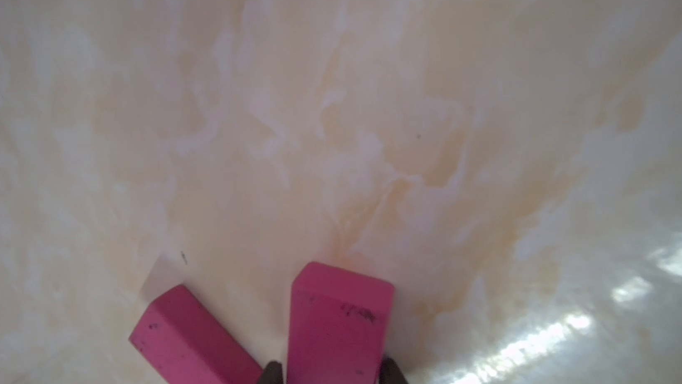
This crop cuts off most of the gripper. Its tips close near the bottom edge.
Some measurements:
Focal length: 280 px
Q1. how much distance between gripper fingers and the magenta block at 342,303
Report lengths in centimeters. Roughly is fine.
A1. 3 centimeters

